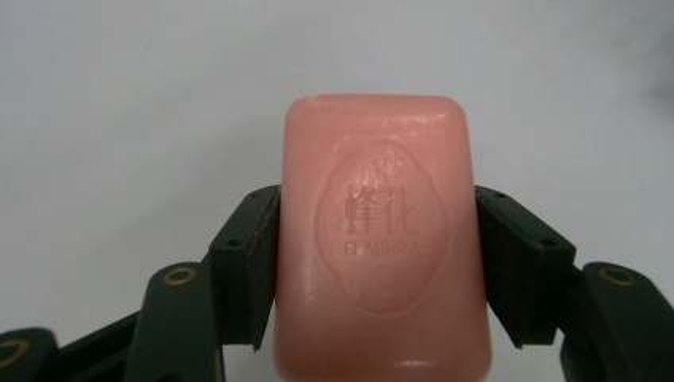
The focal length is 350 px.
does the camera sit more than 5 centimetres from the soap at pixel (382, 239)
yep
How much distance separates the camera from the spot at (517, 245) in cm?
7.3 centimetres
Estimate depth: the spot at (620, 335). Answer in cm.
5.2 centimetres
